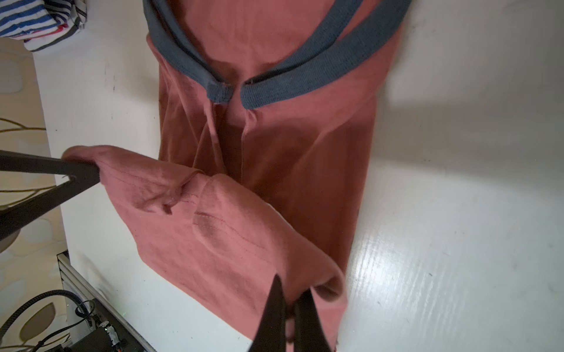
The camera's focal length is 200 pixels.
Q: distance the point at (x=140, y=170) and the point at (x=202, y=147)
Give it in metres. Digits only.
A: 0.052
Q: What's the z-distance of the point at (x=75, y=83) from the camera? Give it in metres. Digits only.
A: 0.328
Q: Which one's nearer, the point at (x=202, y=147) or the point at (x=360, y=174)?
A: point at (x=360, y=174)
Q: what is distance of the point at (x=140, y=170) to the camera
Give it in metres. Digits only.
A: 0.162
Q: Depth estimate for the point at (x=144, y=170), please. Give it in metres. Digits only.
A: 0.162
